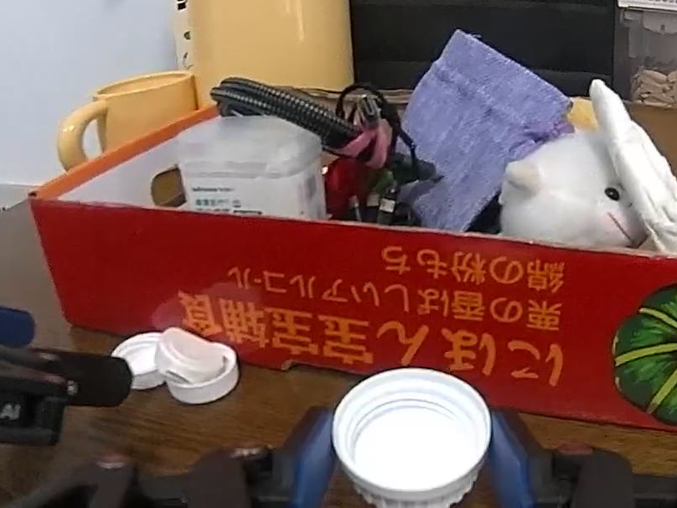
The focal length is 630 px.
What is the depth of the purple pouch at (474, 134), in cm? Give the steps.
Real span ≈ 8.9 cm
Opposite edges: (418, 214), (523, 66)
Apparent span = √((523 - 418)² + (214 - 66)²) = 181 px
Depth = focal length · real span / apparent span = 630 · 8.9 / 181 = 31.0 cm
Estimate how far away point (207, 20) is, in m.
0.46
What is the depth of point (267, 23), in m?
0.45
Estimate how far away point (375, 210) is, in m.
0.32
